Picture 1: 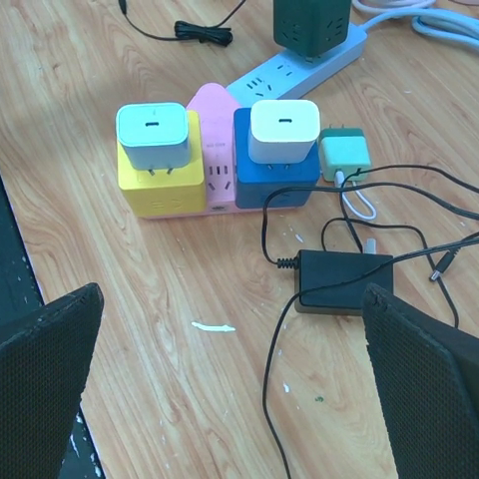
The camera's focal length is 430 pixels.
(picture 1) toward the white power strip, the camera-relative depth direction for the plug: farther
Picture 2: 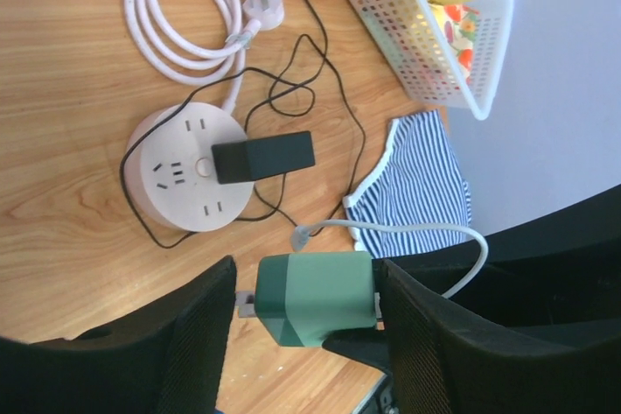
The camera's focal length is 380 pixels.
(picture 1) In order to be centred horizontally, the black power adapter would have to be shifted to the left.
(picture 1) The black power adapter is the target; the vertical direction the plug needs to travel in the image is down.
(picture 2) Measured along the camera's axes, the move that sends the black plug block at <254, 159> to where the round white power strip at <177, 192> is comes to 58 mm to the left, 23 mm down and 6 mm forward.
